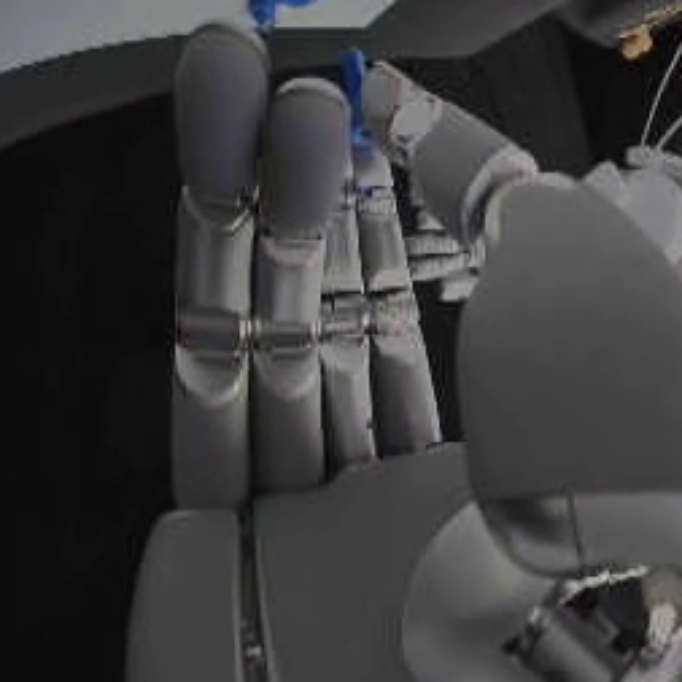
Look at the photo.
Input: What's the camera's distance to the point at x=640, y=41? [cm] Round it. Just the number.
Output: 120
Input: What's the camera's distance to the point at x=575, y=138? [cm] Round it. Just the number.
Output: 208
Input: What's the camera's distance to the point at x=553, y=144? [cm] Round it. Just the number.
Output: 176
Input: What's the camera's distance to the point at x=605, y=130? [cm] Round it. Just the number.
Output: 219
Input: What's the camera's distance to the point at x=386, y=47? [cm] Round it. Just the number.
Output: 45
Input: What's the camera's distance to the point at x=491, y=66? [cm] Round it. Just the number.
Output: 131
